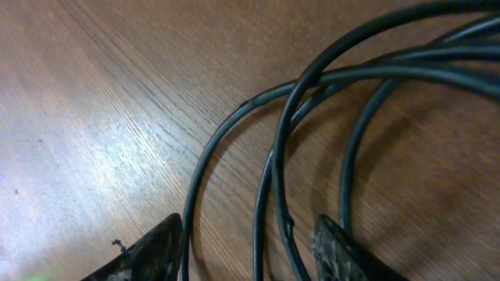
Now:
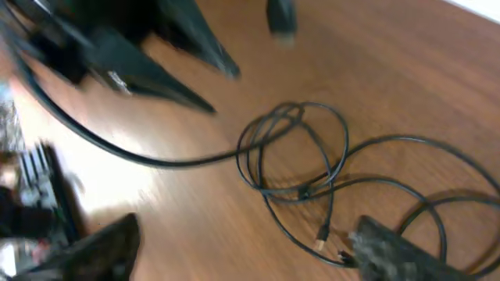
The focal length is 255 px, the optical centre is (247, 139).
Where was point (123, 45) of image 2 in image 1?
moved
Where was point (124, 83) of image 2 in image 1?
moved
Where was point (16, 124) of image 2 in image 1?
out of view
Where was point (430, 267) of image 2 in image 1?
on the gripper
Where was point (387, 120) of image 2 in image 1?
out of view
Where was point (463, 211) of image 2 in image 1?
out of view
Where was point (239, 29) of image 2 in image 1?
out of view
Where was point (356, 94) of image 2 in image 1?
out of view
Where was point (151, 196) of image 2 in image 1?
out of view
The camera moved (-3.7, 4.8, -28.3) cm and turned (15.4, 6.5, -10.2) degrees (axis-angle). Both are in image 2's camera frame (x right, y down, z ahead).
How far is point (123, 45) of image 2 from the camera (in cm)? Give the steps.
Match in image 1: it moved, so can't triangulate
Depth by eye ≈ 14.0 cm
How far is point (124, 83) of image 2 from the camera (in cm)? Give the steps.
Match in image 1: it moved, so can't triangulate
Depth by eye ≈ 16.0 cm
